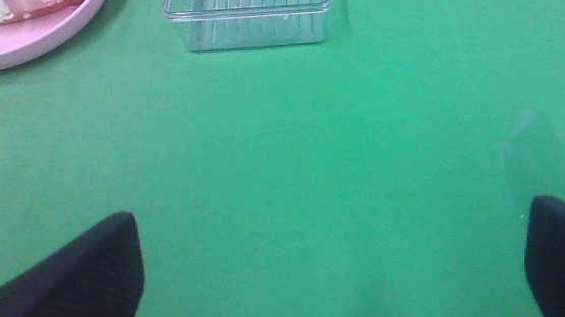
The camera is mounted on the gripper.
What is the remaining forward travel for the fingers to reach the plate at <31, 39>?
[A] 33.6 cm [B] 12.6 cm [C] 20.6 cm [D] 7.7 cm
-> A
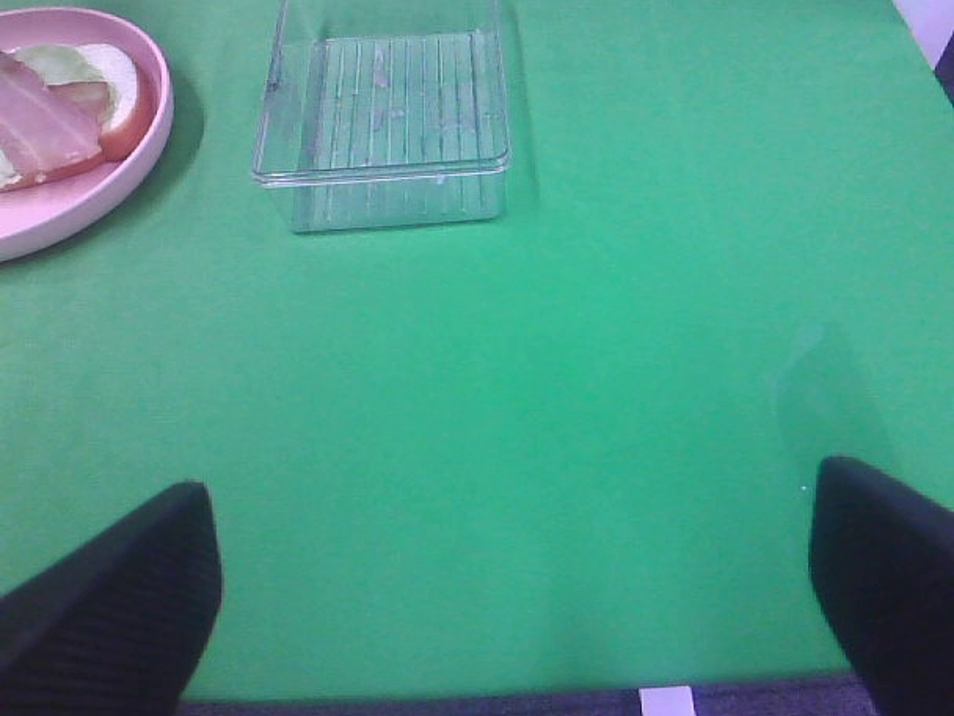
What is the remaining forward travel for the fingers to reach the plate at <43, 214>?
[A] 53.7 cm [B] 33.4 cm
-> B
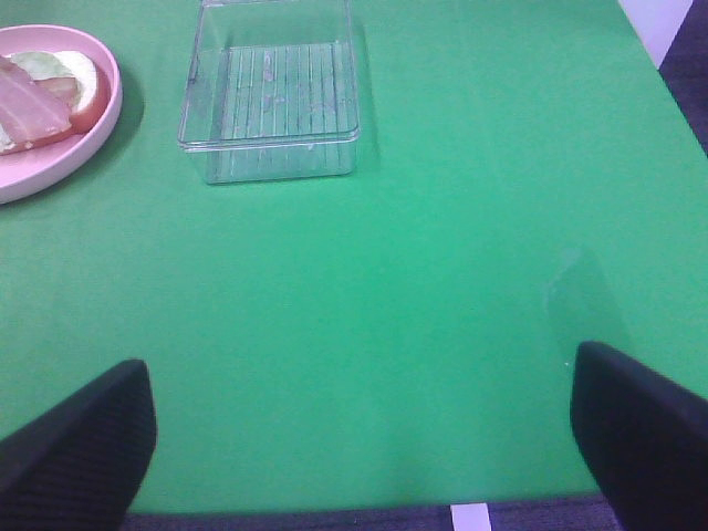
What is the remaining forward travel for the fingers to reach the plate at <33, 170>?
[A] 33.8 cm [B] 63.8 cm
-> A
